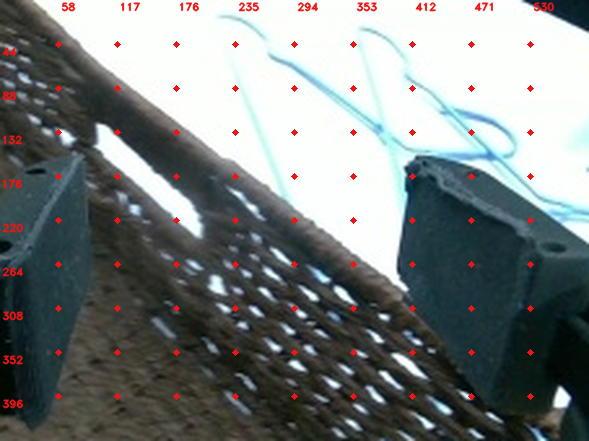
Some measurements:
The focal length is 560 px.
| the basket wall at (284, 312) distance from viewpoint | 21 cm |
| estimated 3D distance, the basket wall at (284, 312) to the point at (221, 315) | 4 cm |
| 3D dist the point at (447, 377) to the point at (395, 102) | 32 cm |
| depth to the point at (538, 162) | 45 cm |
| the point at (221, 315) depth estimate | 24 cm |
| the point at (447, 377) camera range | 17 cm |
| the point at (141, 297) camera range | 28 cm |
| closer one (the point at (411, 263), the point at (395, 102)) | the point at (411, 263) |
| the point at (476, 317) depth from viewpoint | 10 cm |
